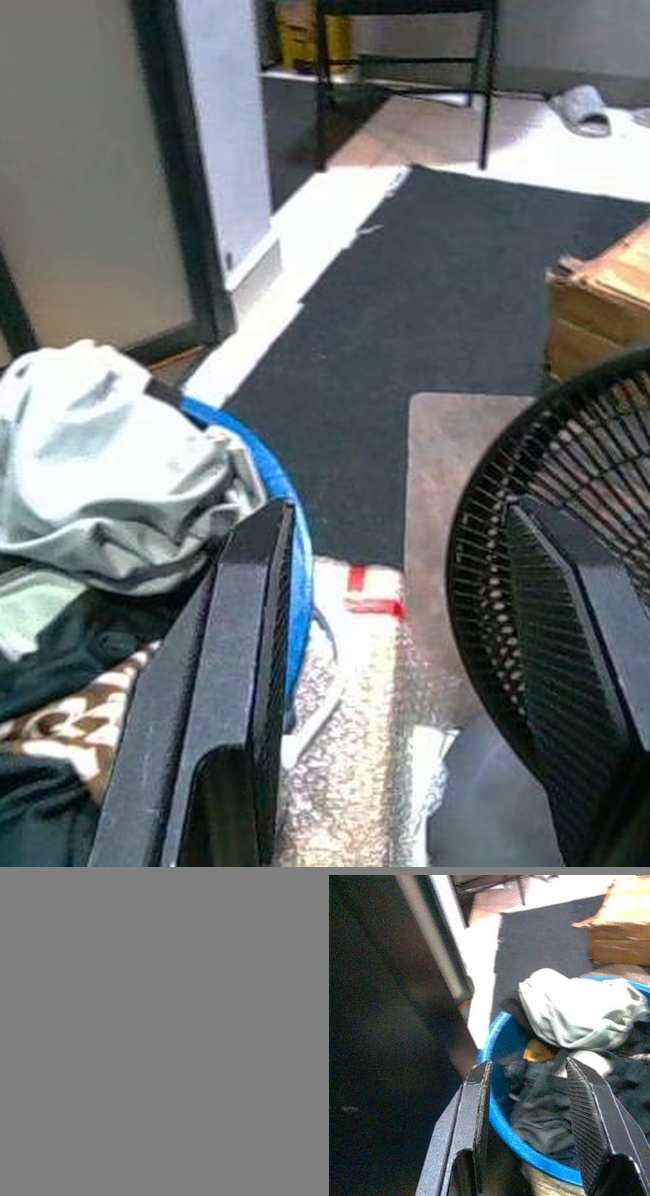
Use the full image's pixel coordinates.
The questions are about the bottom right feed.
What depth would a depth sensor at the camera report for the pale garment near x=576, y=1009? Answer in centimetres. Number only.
37.9

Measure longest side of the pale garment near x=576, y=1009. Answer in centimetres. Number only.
19.5

